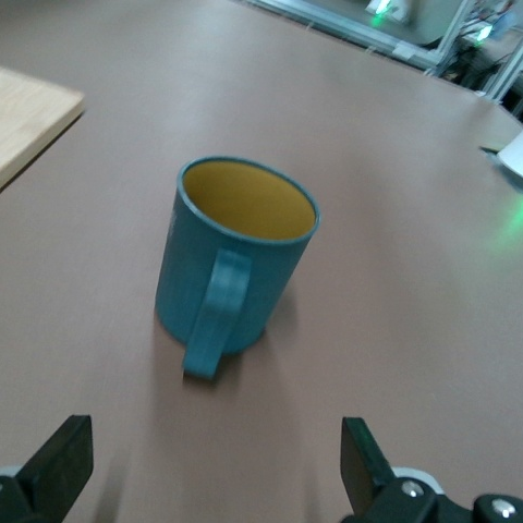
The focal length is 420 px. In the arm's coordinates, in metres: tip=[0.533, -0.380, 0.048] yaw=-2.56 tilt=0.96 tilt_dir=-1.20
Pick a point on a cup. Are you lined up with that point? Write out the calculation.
Cup: at (250, 266)
Where the gripper would land, going straight down: (190, 483)
Gap right in the picture: about 0.009 m
Gap up in the picture: about 0.074 m
Picture right, in the arm's axes = (cos(yaw), sin(yaw)) = (cos(-2.56), sin(-2.56)) = (-0.836, -0.549)
Picture up, in the arm's axes = (-sin(yaw), cos(yaw)) = (0.549, -0.836)
Move = gap right * picture right + gap up * picture up = 0.009 * (-0.836, -0.549) + 0.074 * (0.549, -0.836) = (0.033, -0.067) m
Goal = tip + move = (0.533, -0.380) + (0.033, -0.067) = (0.566, -0.447) m
Distance to move = sqrt(0.033^2 + (-0.067)^2) = 0.075 m
Lined up (within 0.02 m)? 0.075 >= 0.02, so no
